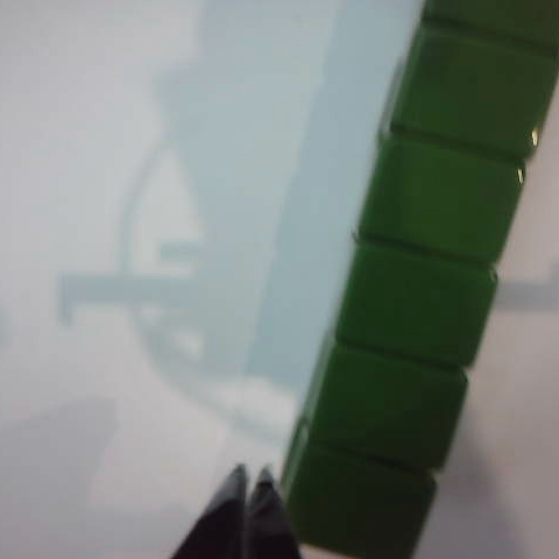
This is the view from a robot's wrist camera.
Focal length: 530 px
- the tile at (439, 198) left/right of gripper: Right
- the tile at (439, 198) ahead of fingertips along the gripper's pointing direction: 0.08 m
